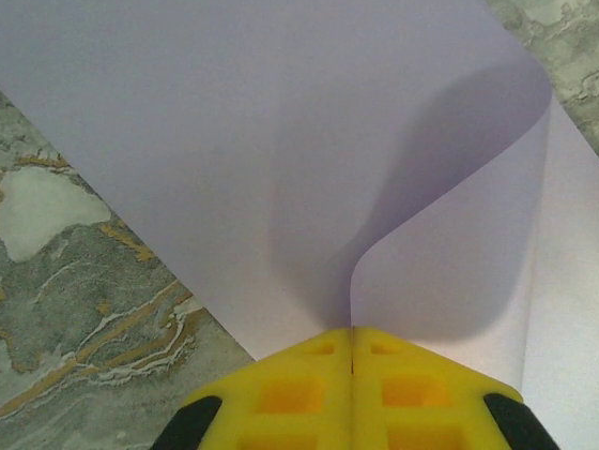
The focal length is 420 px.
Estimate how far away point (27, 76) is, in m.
0.086
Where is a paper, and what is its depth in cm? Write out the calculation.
Pixel: (291, 107)
Edges: (210, 310), (506, 33)
Size in pixels = sqrt((506 - 210)^2 + (310 - 33)^2) = 405 px
Physical size: about 9.9 cm
Distance from the camera = focal length * physical size / size in pixels = 420 * 9.9 / 405 = 10.3 cm
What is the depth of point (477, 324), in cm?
10.5
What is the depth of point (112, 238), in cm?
9.0
